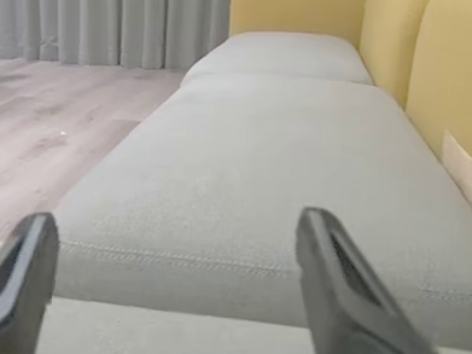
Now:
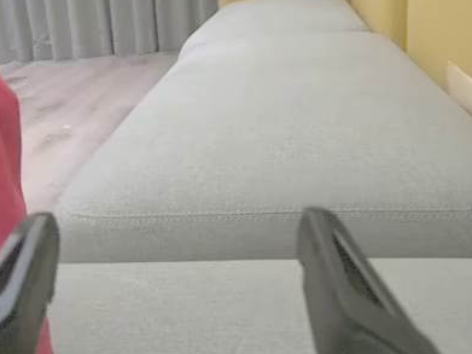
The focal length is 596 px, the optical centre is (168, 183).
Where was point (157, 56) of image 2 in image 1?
[162, 73]
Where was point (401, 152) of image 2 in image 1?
[386, 222]
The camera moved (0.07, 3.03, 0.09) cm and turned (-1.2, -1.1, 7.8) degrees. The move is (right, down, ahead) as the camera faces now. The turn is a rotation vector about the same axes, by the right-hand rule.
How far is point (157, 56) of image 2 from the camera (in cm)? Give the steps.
Same point in image 1: (162, 73)
Lens distortion: small
Corrected for the turn = (162, 73) rotated by (1.2, 1.1, -7.8) degrees = (158, 61)
Parallax in y = 61 - 56 = 5 px, too small to triangulate
Estimated depth ~ 364.6 cm
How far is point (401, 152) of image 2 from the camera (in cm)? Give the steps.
Same point in image 1: (386, 222)
Lens distortion: small
Corrected for the turn = (386, 222) rotated by (1.2, 1.1, -7.8) degrees = (401, 179)
Parallax in y = 179 - 152 = 27 px
Pixels from centre = 179 - 183 = -4 px
Depth = (focal length * move down - pixels from centre * move ahead) / parallax = (596 * 3.03 - (-4) * 0.09) / 27 = (1805.88 - (-0.36)) / 27 = 1806.24 / 27 = 66.9 cm
